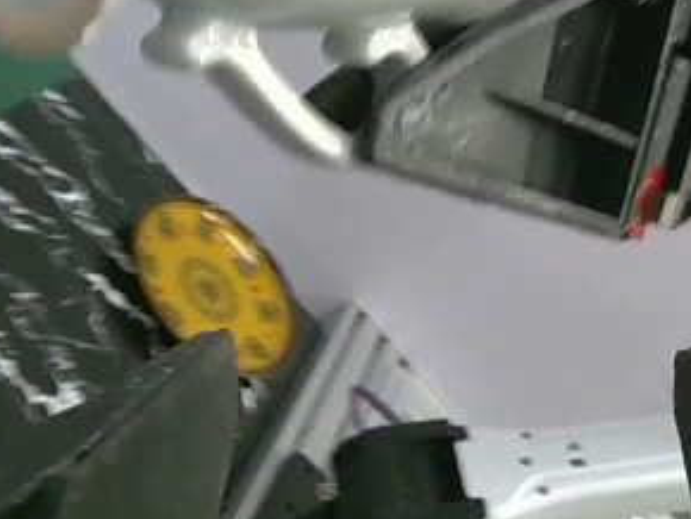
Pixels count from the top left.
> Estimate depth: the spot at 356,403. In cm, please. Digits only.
75.9
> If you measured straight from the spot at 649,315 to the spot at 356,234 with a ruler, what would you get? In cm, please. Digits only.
26.6
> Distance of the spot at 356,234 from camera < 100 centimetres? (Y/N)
Y.
